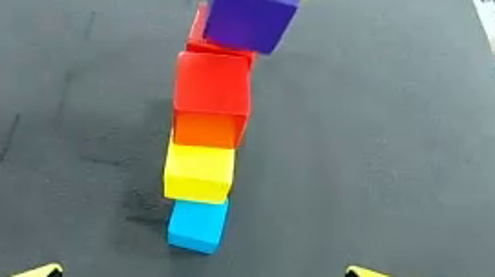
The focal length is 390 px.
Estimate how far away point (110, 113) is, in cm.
28.4
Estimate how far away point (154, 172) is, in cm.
26.6
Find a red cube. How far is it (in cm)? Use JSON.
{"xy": [210, 97], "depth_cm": 15.9}
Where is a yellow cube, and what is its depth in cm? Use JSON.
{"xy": [198, 170], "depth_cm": 17.1}
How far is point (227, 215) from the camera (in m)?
0.255
